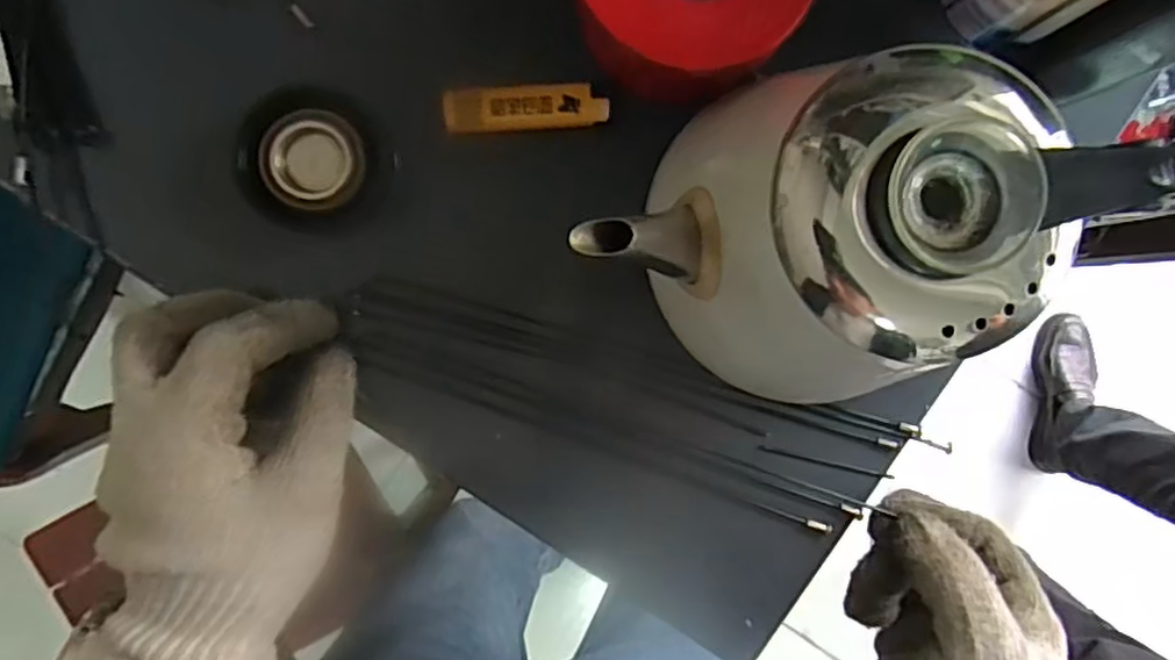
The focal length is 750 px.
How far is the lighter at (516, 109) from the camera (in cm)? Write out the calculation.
Edge pixels: (442, 113), (609, 103)
Real span ≈ 7.7 cm
Apparent span = √((609 - 442)² + (113 - 103)²) = 167 px
Depth = focal length × real span / apparent span = 750 × 7.7 / 167 = 34.6 cm
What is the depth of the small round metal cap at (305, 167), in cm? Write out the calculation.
Edge pixels: (256, 162), (367, 162)
Real span ≈ 4.9 cm
Apparent span = 367 - 256 = 111 px
Depth = focal length × real span / apparent span = 750 × 4.9 / 111 = 33.1 cm
